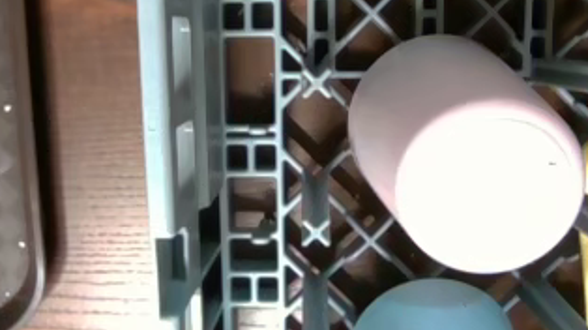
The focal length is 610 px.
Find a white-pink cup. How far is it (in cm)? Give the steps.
Pixel: (467, 152)
Edges: (400, 220), (531, 88)
Apparent size = √((531 - 400)² + (220 - 88)²) = 186 px
Physical size ≈ 5.6 cm
Distance = focal length · physical size / apparent size = 610 · 5.6 / 186 = 18.4 cm
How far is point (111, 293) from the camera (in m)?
0.33
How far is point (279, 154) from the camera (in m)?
0.29
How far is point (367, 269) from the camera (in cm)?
31.0
